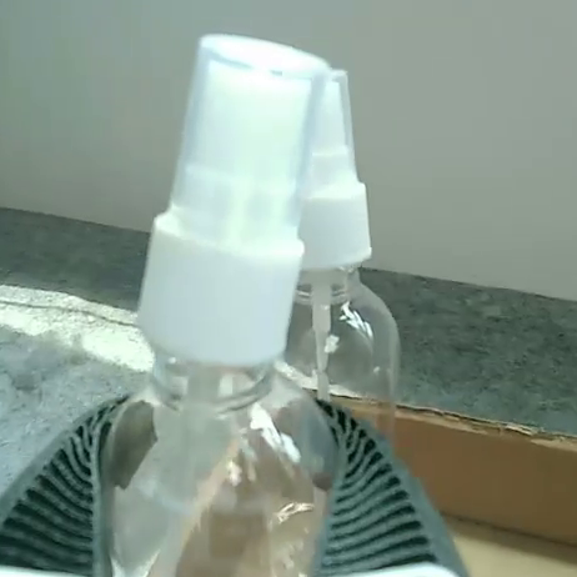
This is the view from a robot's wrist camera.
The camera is 16.5 cm above the floor.
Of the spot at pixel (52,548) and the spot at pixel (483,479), the spot at pixel (52,548) is higher.
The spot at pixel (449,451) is 3.0 cm above the floor.
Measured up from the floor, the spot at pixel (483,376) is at 0.0 cm.
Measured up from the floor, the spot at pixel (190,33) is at 13.5 cm.
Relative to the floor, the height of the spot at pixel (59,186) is 2.5 cm.
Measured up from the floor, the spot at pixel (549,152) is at 7.9 cm.
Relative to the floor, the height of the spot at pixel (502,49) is 12.7 cm.
